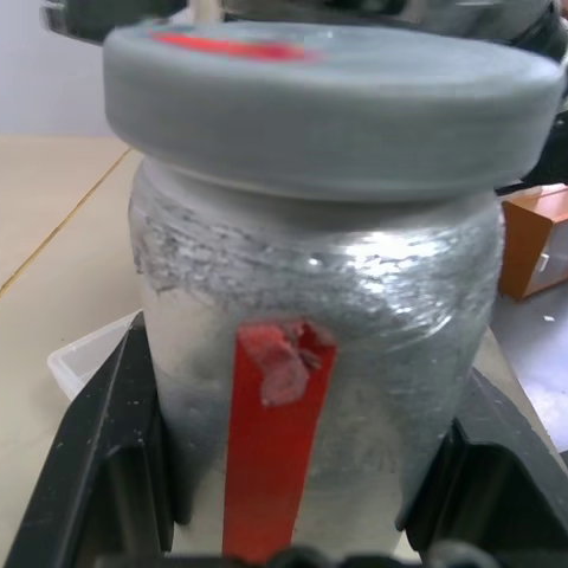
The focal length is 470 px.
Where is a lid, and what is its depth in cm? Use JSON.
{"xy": [308, 111], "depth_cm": 4.7}
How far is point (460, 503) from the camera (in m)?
0.06
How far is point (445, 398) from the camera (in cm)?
5.7
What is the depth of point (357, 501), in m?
0.06
